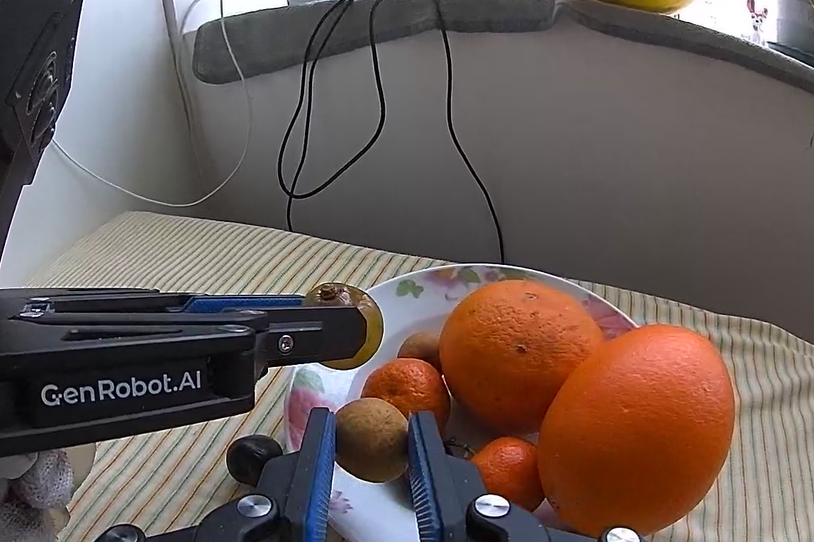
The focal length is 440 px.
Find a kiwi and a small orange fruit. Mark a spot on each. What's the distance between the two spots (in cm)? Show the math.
Kiwi: pixel (369, 426), depth ~ 12.3 cm
Small orange fruit: pixel (506, 460), depth ~ 14.2 cm
Offset in the image plane ~ 5.2 cm
Depth offset = 14.2 - 12.3 = 1.9 cm
Total distance = sqrt(offset in the image plane**2 + depth offset**2) = sqrt(5.2**2 + 1.9**2) = 5.5 cm
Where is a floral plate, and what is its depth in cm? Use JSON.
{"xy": [372, 515], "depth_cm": 14.7}
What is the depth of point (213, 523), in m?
0.07
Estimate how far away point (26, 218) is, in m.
0.35
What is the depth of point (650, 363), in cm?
10.8
